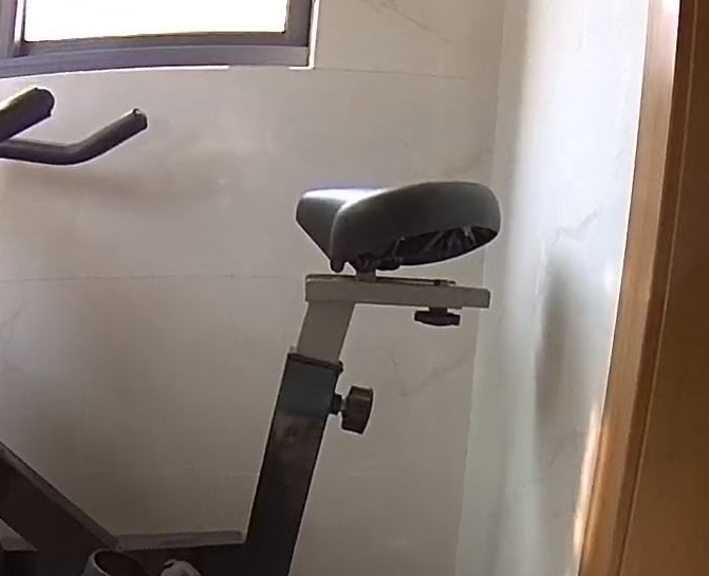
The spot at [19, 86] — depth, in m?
Roughly 1.084 m

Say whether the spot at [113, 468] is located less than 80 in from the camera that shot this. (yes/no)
Yes

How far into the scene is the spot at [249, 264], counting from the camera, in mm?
Roughly 1136 mm

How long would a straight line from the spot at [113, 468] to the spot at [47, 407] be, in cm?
Roughly 14.2 cm

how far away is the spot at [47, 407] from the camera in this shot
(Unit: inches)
Roughly 45.2 in

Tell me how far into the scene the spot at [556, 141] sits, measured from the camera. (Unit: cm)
Roughly 84.3 cm

